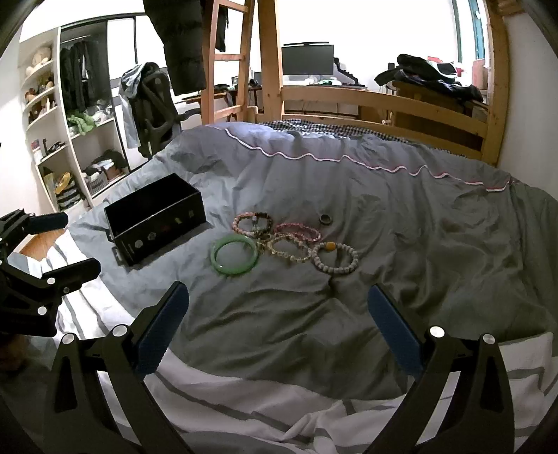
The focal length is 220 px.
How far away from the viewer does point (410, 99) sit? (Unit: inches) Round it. Point (410, 99) lies at roughly 27in from the camera.
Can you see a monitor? Yes.
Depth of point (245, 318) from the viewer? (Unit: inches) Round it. As far as I can tell, point (245, 318) is 10in from the camera.
